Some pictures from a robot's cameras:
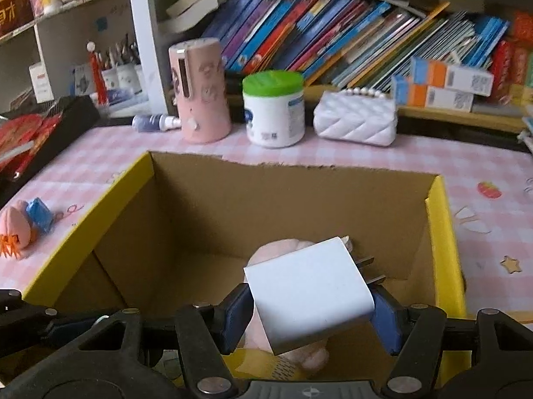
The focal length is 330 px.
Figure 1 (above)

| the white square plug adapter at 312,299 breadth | 4.4 centimeters |
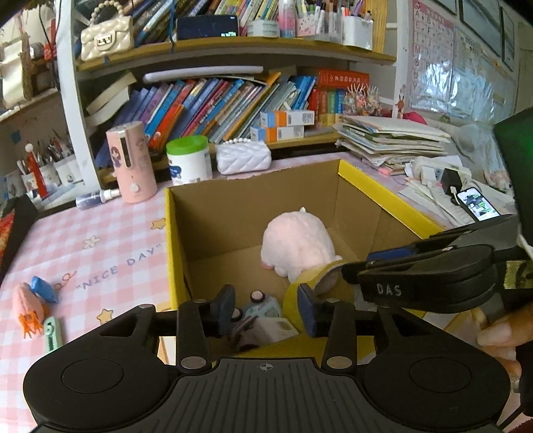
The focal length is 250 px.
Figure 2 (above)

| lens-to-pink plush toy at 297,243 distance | 27.0 centimeters |
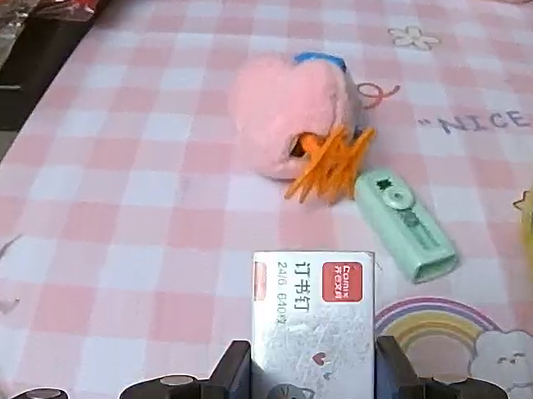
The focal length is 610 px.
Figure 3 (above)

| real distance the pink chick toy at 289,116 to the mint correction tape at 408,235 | 7.8 centimeters |
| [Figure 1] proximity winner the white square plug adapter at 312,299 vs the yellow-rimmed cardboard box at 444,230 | the white square plug adapter |
